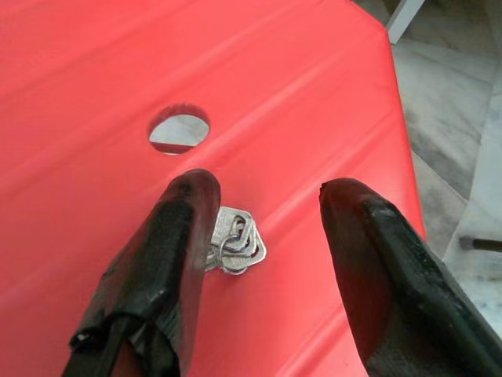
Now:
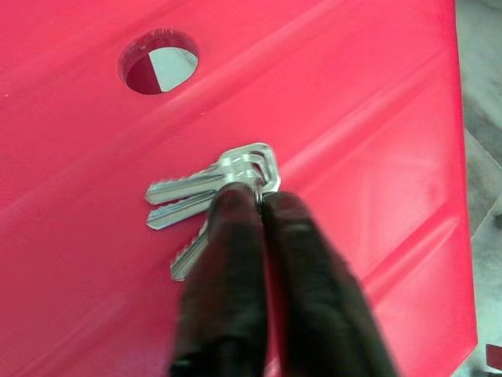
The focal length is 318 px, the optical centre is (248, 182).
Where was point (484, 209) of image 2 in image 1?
[449, 232]
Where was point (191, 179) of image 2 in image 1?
moved
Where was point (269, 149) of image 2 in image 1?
moved
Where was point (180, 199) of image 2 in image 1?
moved
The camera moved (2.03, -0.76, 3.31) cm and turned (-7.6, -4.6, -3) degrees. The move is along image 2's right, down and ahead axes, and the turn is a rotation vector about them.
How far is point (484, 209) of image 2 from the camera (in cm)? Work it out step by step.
In image 1: (449, 232)
Lens distortion: small
With the camera's turn undone = (449, 232) rotated by (7.6, 4.6, 3) degrees = (481, 203)
Disparity in y = 203 − 209 = -6 px, too small to triangulate
Depth by eye ≈ 59.2 cm
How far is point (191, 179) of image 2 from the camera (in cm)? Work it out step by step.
In image 1: it moved, so can't triangulate
Depth by eye ≈ 11.4 cm
